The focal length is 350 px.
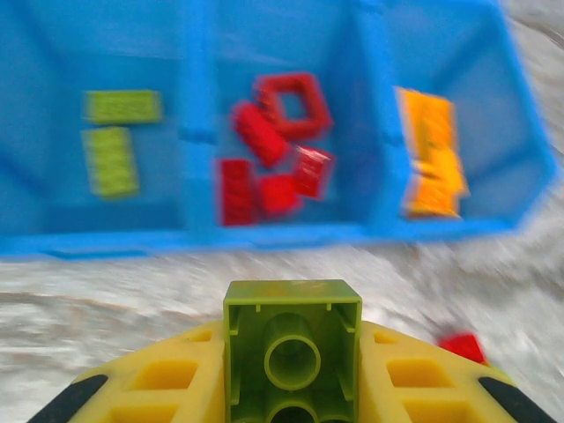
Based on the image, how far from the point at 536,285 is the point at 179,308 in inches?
15.25

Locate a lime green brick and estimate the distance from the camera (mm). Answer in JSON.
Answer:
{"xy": [293, 331], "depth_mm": 81}

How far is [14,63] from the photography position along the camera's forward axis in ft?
0.888

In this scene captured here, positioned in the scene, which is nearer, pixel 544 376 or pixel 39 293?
pixel 39 293

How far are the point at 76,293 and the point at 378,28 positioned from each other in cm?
35.0

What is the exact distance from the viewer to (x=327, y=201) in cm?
36.2

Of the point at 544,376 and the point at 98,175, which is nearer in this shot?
the point at 98,175

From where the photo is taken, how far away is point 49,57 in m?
0.326

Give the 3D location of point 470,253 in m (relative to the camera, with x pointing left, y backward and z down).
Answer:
(-0.205, -0.383, 0.046)

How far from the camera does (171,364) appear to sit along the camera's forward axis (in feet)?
0.230

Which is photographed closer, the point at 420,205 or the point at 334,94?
the point at 420,205

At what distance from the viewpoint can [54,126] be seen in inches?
12.82

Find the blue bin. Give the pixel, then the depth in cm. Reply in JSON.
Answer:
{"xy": [291, 236], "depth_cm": 28.9}

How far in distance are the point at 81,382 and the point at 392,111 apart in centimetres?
27.3

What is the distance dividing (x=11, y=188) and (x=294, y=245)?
226mm

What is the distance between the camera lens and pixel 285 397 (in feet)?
0.267

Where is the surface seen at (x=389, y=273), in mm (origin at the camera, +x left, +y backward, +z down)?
(-107, -357, 64)

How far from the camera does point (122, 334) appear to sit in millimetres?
291

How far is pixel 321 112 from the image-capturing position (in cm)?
35.7
